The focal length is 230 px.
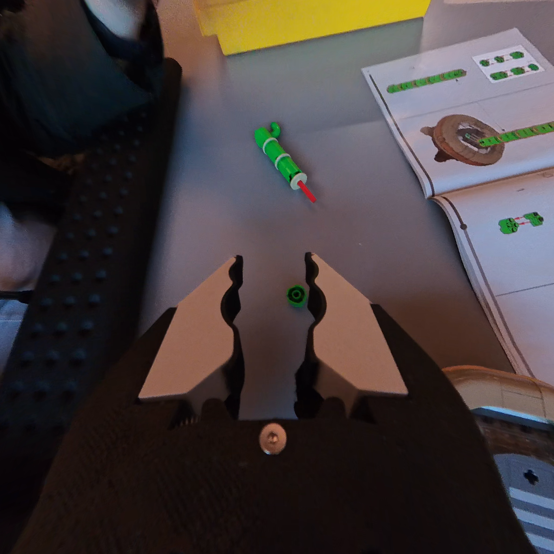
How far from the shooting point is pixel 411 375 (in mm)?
67

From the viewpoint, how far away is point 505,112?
0.23 meters

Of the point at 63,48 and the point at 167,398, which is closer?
the point at 167,398

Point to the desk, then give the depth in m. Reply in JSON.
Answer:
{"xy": [374, 239], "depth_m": 0.200}

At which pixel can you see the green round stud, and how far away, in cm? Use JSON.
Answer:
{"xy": [296, 297], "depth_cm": 18.7}

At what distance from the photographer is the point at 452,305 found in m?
0.17

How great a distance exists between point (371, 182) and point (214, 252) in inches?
6.38

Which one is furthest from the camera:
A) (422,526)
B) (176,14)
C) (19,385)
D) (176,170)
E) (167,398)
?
(176,14)

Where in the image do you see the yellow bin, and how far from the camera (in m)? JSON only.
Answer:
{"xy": [300, 26], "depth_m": 0.296}

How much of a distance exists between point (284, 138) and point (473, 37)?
10.06 inches

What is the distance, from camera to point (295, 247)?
20.7cm

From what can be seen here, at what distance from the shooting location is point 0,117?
254mm

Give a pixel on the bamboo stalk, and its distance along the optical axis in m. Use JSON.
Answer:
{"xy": [280, 157], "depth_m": 0.225}

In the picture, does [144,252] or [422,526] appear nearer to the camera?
[422,526]

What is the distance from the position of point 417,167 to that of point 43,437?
1.180ft

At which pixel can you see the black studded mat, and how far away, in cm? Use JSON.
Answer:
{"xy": [90, 239], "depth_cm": 21.2}

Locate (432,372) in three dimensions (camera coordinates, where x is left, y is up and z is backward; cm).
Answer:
(-4.5, -2.8, -6.8)

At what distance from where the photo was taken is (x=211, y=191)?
0.794 feet

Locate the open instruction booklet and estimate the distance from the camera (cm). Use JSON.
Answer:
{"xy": [449, 134], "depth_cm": 22.5}

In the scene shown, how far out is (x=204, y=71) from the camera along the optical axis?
31.7cm

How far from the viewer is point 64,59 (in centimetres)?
21.6

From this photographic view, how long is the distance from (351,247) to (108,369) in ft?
0.70

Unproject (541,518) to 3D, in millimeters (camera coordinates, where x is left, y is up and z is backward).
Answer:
(-104, -95, -91)
